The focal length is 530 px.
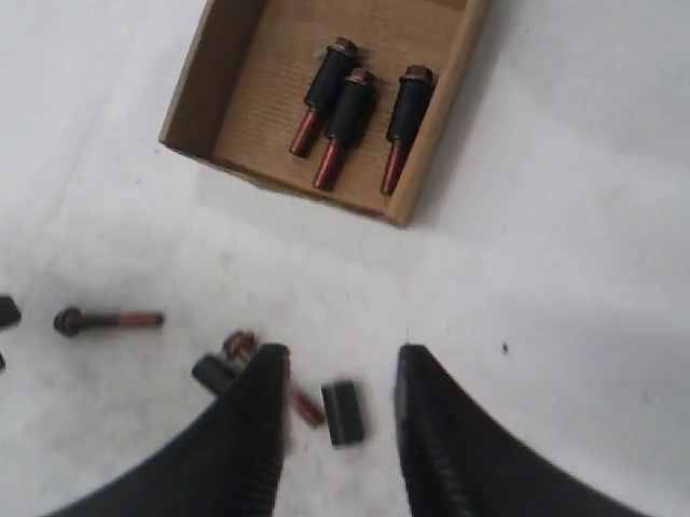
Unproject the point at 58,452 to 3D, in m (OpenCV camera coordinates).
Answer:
(-0.192, 0.146, 0.356)

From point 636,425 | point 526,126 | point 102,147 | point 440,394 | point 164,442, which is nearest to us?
point 440,394

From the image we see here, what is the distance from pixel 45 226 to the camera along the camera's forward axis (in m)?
0.393

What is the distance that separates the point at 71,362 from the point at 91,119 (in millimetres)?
176

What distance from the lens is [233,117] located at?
0.354 meters

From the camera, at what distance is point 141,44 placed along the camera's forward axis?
393mm

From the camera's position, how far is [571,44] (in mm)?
291

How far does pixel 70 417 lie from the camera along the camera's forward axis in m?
0.358

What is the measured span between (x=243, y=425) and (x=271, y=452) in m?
0.017

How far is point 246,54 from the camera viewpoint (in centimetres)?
35.5

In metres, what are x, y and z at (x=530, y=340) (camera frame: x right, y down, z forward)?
(0.095, 0.054, 0.273)

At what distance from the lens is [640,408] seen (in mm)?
252

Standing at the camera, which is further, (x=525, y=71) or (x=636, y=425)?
(x=525, y=71)

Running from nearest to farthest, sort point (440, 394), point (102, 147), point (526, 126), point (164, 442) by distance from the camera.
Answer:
point (440, 394) < point (526, 126) < point (164, 442) < point (102, 147)

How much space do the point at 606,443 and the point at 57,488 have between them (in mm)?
337

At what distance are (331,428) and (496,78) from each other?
215mm

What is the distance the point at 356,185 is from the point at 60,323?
218mm

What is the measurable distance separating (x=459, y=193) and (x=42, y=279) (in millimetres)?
302

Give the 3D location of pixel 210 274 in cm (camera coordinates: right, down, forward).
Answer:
(-8.8, 2.5, 34.2)

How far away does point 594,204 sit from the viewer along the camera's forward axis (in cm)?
27.4

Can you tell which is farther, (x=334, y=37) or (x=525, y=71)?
(x=334, y=37)

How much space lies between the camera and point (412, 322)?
294mm
